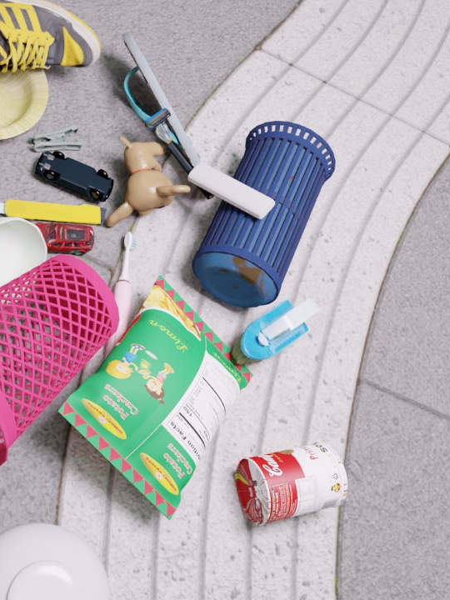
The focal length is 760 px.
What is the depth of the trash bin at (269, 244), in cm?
109.9
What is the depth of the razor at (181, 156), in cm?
109.2
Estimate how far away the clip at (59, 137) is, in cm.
111.1
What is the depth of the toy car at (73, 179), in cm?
108.9
